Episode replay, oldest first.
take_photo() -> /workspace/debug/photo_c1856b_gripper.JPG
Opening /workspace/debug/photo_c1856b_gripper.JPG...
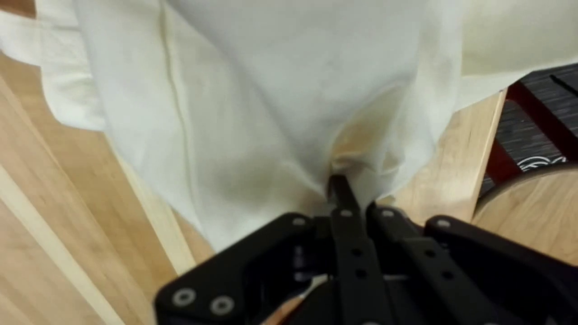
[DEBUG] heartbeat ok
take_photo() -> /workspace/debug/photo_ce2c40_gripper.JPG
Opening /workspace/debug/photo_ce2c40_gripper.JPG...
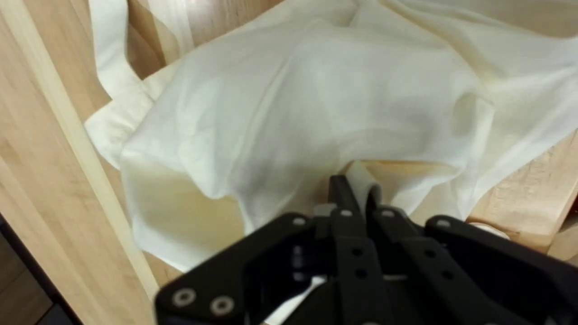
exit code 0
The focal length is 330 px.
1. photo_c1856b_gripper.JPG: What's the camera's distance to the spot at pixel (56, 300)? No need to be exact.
41 cm.
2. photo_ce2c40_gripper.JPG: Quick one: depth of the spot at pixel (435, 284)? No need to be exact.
8 cm.
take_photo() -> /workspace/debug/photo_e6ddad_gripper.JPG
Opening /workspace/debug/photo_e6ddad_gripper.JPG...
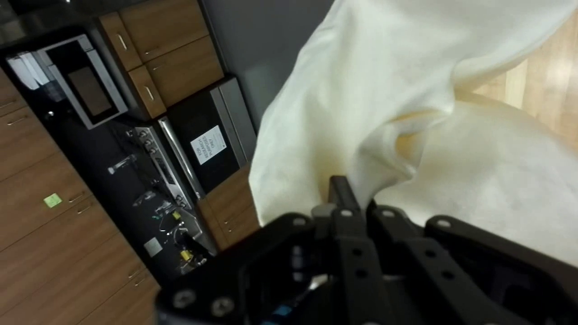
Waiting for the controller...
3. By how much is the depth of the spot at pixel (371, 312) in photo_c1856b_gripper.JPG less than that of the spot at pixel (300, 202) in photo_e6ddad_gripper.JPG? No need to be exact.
9 cm.
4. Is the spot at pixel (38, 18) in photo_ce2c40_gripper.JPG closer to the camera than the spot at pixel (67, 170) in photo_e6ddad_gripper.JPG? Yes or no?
Yes.
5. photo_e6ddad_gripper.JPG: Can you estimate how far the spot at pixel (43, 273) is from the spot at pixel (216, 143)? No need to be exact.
160 cm.
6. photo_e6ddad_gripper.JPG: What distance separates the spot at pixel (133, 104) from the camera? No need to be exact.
242 cm.
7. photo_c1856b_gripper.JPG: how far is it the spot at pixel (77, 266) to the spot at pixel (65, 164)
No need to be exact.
15 cm.
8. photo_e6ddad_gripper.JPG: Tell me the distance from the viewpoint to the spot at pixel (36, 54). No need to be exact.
206 cm.
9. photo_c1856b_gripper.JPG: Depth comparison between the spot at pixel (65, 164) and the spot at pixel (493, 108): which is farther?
The spot at pixel (65, 164).
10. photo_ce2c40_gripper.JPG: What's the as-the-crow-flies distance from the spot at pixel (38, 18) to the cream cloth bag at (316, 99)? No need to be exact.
24 cm.
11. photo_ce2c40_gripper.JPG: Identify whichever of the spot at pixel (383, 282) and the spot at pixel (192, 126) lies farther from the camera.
The spot at pixel (192, 126).
